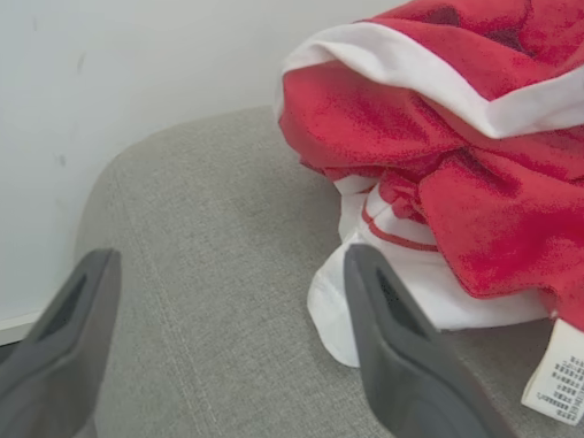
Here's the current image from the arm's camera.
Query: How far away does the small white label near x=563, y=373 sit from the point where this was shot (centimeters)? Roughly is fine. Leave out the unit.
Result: 17
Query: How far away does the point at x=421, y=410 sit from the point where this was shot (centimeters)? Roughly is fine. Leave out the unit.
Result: 8
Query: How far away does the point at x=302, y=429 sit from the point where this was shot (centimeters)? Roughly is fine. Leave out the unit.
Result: 19
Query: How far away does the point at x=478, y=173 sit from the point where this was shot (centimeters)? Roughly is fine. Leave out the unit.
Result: 20
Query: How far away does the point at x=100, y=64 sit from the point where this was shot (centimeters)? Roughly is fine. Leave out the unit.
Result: 47
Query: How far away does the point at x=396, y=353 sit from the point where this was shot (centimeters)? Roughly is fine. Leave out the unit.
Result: 9
